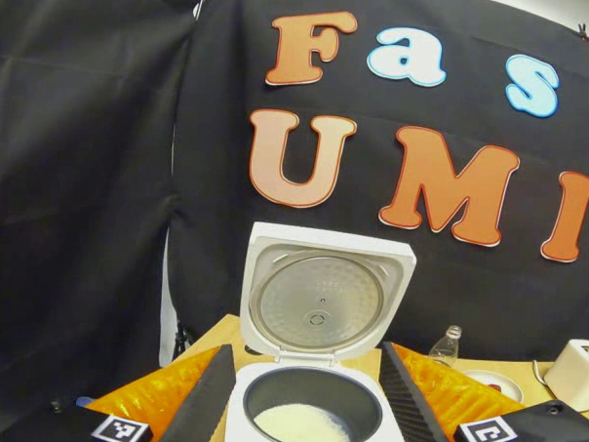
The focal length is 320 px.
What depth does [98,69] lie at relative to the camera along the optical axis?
59.7 centimetres

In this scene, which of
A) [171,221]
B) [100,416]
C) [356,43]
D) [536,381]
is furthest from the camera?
[171,221]

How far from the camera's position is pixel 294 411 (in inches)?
16.39

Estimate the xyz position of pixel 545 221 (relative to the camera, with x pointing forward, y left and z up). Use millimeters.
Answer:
(681, -717, -1)

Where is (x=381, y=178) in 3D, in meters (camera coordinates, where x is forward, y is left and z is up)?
(0.811, -0.235, 0.132)

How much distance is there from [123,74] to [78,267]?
0.607 m

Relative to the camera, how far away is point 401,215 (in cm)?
80.5

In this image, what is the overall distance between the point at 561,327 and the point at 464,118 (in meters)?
0.821

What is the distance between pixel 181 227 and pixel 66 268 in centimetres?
46.0

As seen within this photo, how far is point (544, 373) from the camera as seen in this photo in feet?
1.933

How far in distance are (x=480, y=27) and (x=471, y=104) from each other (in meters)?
0.330

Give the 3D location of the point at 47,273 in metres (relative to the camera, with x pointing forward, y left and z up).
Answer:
(0.570, 0.600, -0.141)

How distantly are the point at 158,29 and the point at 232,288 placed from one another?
104.5cm

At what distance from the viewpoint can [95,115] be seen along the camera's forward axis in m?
0.639

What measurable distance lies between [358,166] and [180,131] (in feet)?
1.972

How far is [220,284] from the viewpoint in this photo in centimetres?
109.0

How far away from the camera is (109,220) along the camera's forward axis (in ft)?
2.523

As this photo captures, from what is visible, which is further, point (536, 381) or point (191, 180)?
point (191, 180)

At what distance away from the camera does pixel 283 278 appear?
1.329ft

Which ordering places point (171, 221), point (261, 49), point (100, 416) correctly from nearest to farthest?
point (100, 416)
point (261, 49)
point (171, 221)

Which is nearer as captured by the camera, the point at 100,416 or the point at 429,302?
the point at 100,416

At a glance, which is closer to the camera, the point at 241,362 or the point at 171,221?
the point at 241,362

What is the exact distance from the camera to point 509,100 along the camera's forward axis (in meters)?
0.672
